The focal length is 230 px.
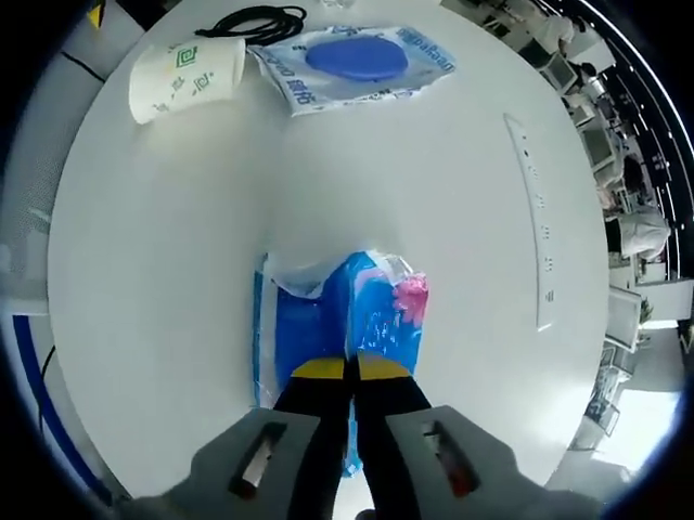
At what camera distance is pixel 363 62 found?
0.17 meters

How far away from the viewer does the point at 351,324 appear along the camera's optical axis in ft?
0.39

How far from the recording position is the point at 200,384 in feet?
0.41

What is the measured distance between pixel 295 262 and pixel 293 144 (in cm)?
9.2

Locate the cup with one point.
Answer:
[188,76]

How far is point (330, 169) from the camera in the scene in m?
0.17

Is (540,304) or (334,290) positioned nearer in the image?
(334,290)

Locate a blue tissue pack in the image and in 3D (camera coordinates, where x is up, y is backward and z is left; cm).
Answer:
[326,337], at (-4.6, -12.6, 1.3)

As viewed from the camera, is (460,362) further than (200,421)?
Yes

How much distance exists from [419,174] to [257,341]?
0.605ft

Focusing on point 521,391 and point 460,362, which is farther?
point 521,391

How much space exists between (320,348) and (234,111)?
19.8 cm

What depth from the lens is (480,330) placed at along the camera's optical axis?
7.38 inches

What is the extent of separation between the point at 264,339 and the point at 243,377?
35mm

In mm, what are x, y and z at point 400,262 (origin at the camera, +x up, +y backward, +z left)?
(-5, -171, -38)

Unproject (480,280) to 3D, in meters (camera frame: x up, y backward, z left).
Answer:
(-0.022, -0.192, -0.124)

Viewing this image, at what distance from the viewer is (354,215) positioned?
167 mm

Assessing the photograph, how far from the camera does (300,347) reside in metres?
0.13

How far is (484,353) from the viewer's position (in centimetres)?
18.7

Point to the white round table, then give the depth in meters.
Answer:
(433,184), 0.189 meters
